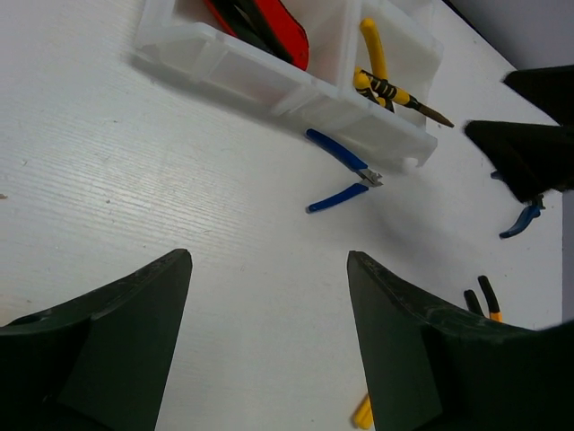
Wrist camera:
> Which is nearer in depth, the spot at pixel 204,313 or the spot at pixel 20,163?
The spot at pixel 20,163
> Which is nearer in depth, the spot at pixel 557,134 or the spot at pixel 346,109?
The spot at pixel 557,134
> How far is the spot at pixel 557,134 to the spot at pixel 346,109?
6.7 inches
